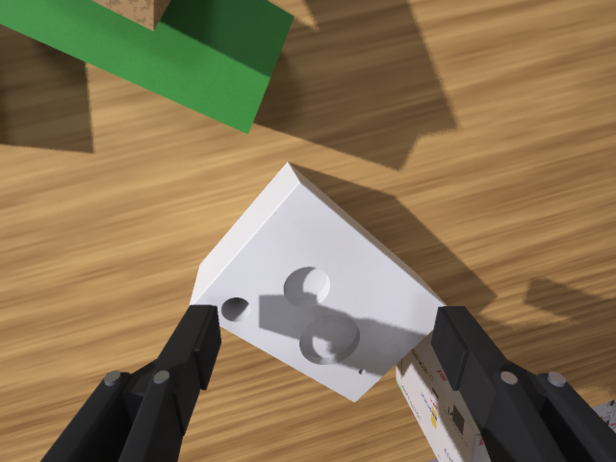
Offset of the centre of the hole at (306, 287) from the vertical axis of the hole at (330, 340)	4 centimetres
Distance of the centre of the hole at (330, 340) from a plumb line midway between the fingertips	4 centimetres
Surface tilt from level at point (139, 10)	50°
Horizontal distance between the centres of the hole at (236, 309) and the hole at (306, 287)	4 centimetres
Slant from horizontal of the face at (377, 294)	0°
